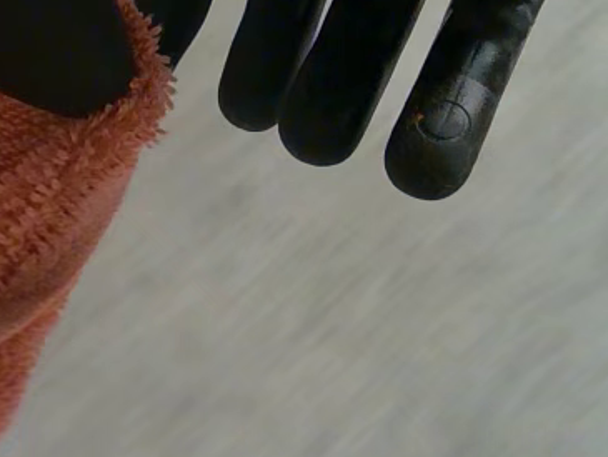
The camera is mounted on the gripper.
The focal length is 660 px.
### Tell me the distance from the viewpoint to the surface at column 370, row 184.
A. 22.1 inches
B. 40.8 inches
A

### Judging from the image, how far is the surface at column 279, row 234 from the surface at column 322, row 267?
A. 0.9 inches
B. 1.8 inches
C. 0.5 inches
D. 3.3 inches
B

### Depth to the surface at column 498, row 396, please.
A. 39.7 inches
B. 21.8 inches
B

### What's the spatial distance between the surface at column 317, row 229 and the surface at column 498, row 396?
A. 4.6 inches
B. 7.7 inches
B

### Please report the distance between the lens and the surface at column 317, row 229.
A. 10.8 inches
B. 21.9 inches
B

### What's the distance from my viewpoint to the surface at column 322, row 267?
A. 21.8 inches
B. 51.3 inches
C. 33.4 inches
A

